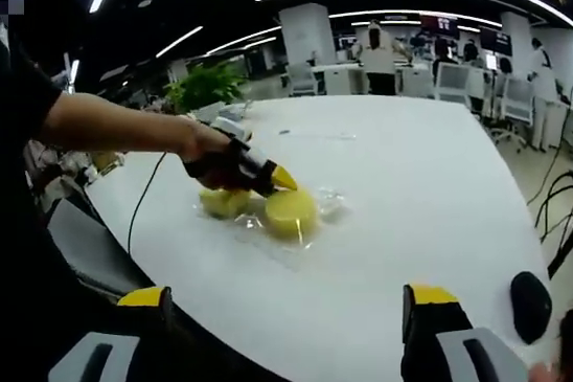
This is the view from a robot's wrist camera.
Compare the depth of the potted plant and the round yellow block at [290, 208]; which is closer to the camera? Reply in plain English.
the round yellow block
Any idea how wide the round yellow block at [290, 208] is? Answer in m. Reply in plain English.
Close to 0.07 meters.
